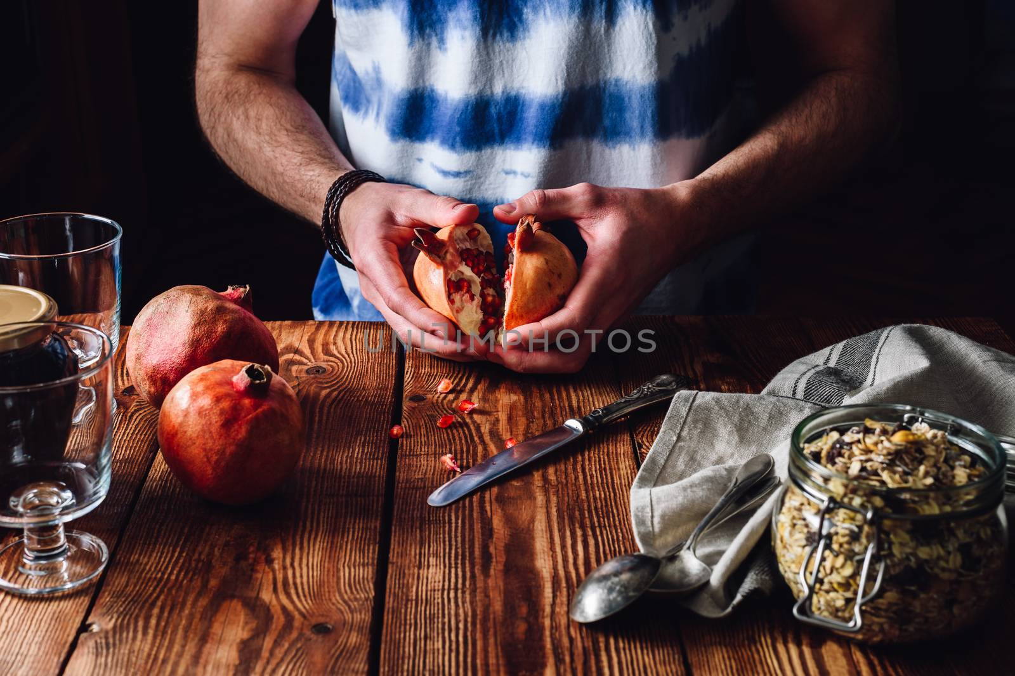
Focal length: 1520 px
how wide would u say the jar metal clasp seen at [815, 574] is
Answer in m. Digits only.
Answer: 0.042
How wide must the gripper open to fit around the glass jar of granola seen at [892, 523], in m? Digits only.
Answer: 0.117
The whole red pomegranate seen at [194, 336] length, in m? Digits only.
Answer: 0.085
Which of the jar metal clasp seen at [815, 574] and the silver knife seen at [554, 438] is at the greater distance from the camera?
Answer: silver knife
